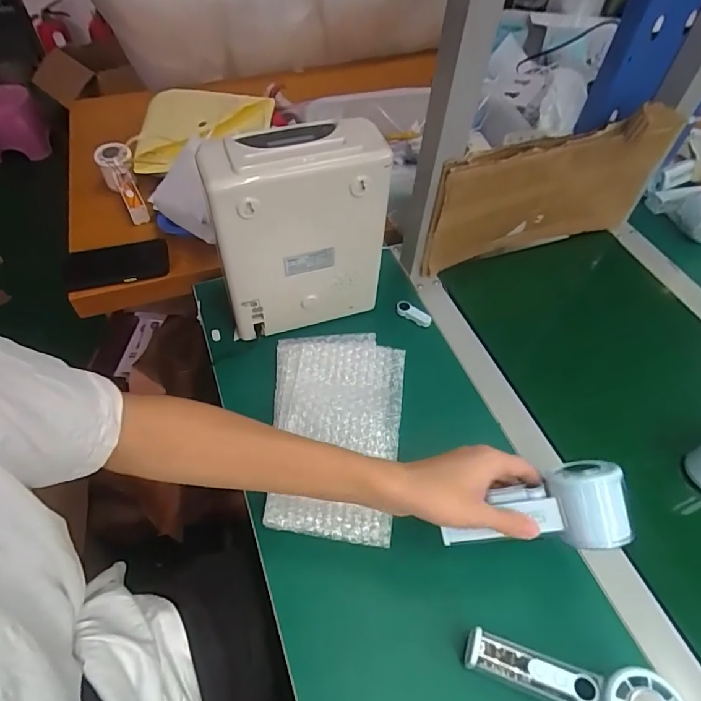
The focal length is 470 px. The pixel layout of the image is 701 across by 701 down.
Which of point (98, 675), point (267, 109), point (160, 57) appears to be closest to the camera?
point (98, 675)

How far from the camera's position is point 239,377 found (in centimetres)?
60.0

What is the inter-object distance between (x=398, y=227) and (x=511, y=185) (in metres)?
0.162

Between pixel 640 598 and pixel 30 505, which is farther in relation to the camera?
pixel 640 598

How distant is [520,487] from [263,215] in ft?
1.140

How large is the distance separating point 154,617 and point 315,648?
0.172m

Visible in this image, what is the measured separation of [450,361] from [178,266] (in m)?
0.405

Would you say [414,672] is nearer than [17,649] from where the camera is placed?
No

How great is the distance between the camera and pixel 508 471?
41.5 cm

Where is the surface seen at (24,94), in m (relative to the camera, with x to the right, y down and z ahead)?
(-1.354, -1.064, 1.889)

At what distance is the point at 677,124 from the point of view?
2.068 feet

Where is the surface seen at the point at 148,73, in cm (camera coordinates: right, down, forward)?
(-45.9, -62.9, 104.8)

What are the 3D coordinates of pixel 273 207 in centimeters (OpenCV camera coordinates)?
(-7.6, -14.1, 46.3)

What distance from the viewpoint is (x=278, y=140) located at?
47.0 centimetres

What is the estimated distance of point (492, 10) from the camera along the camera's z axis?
434 millimetres

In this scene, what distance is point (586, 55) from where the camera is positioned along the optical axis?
902mm

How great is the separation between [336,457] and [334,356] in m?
0.184

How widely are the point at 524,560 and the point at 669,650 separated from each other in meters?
0.132

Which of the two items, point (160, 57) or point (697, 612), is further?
point (160, 57)

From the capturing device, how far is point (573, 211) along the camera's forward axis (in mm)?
701

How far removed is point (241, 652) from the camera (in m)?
0.493

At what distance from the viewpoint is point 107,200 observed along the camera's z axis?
76.2 centimetres

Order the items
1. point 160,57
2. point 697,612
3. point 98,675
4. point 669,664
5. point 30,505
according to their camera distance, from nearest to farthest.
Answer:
point 30,505
point 98,675
point 669,664
point 697,612
point 160,57
